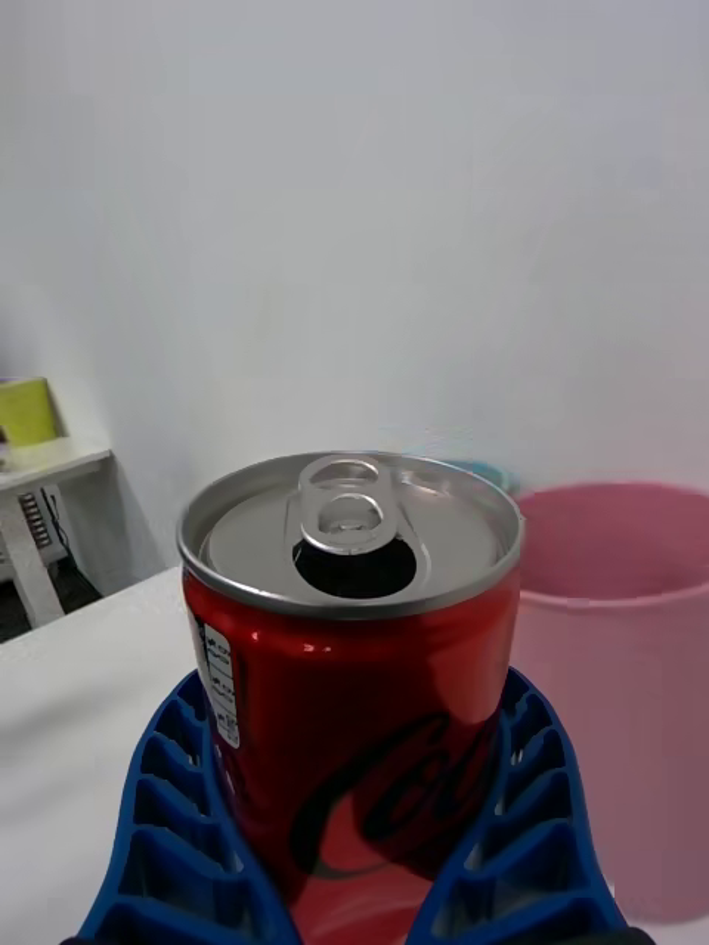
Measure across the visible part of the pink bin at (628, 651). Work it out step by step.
Actual size ≈ 24.4 cm
Opposite edges: (610, 485), (610, 883)
Size in the image = 883 - 485 = 398 px
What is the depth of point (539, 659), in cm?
30.7
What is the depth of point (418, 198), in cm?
48.2
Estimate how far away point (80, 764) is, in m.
0.576
